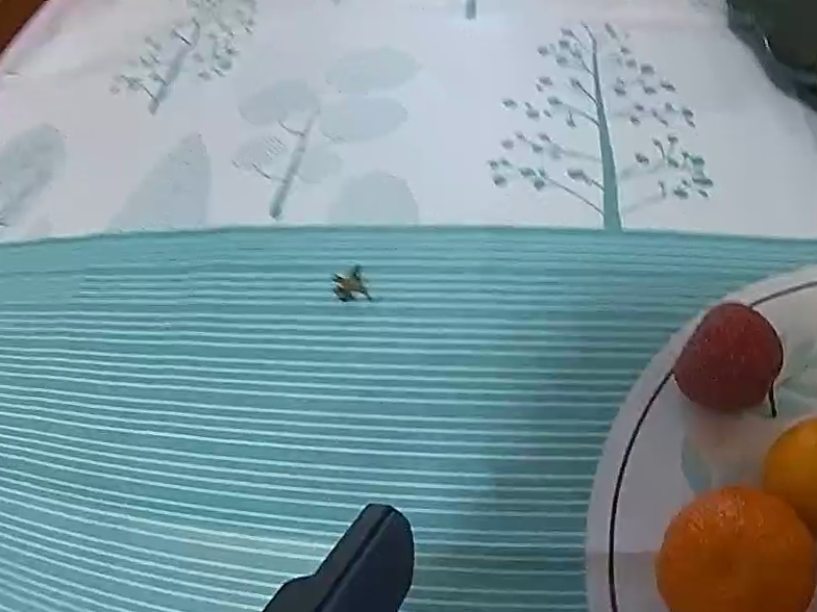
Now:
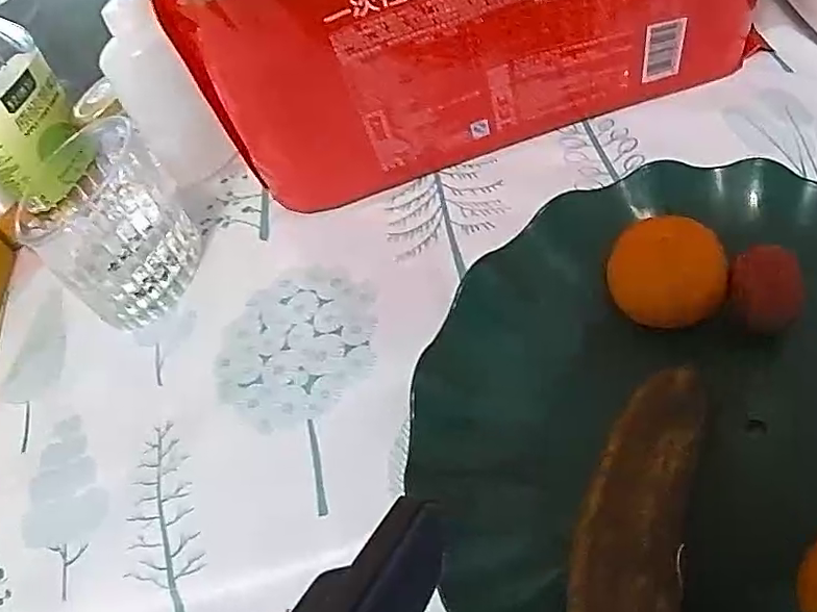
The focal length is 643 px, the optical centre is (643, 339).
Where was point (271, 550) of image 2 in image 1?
[583, 0]
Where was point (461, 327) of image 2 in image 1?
out of view
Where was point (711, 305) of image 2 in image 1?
out of view
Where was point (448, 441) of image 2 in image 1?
out of view
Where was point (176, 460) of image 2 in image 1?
out of view
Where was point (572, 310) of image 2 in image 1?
out of view
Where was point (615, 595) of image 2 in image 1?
out of view
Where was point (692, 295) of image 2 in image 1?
out of view
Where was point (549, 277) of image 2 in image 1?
out of view
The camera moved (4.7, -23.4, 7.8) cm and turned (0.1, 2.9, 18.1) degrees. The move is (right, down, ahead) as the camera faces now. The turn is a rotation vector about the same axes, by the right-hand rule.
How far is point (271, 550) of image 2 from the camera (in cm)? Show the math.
Same point in image 1: (583, 0)
Lens distortion: too large to triangulate
Estimated depth ~ 21.2 cm
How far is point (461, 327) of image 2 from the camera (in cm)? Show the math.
Same point in image 1: out of view, so can't triangulate
Estimated depth ~ 23.7 cm
